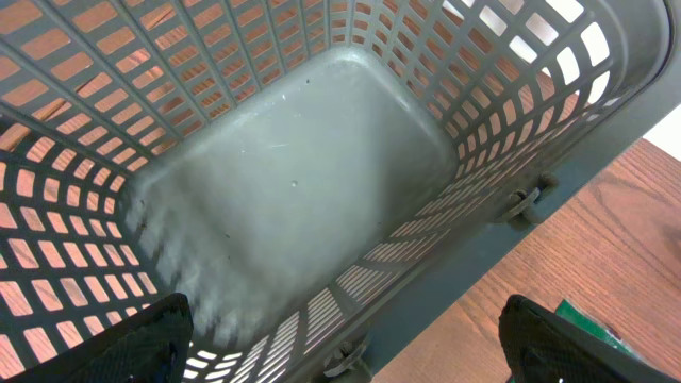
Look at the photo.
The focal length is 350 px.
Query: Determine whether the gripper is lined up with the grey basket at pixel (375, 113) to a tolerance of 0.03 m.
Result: no
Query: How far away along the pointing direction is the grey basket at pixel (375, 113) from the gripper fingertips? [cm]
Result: 35.3
